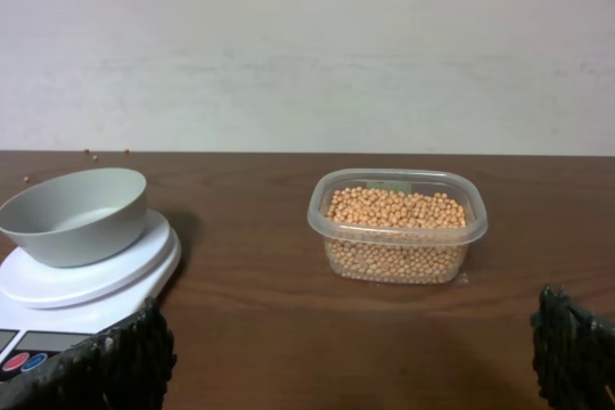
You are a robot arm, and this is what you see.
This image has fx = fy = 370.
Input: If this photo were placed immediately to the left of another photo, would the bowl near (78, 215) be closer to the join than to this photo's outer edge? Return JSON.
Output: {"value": "no"}
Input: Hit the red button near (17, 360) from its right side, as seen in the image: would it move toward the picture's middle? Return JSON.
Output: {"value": "no"}
